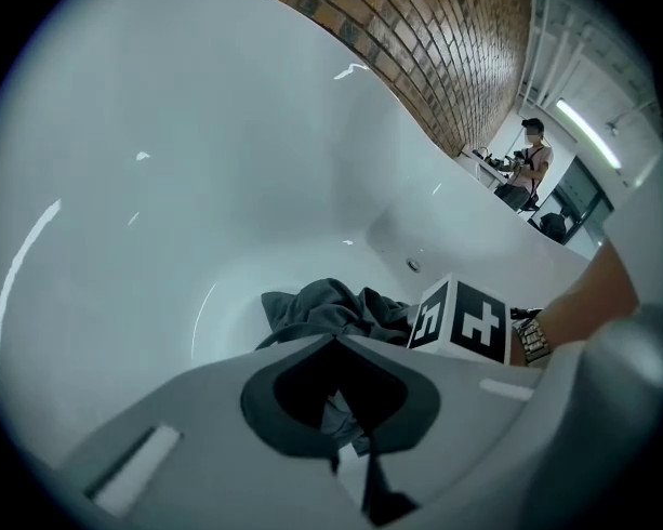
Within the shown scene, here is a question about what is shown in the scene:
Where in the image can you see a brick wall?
[438, 50]

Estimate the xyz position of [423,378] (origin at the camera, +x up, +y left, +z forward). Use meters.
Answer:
(-0.047, -0.038, 0.055)

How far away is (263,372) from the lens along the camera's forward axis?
61 mm

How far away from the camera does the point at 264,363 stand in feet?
0.221

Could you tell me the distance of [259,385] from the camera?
2.09 inches

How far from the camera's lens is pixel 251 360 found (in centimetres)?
6.9

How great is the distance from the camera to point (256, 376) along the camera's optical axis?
5.8 cm

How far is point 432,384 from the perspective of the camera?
51mm

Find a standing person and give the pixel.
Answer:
[531,158]

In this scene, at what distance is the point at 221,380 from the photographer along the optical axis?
0.172ft

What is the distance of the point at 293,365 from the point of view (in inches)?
2.71
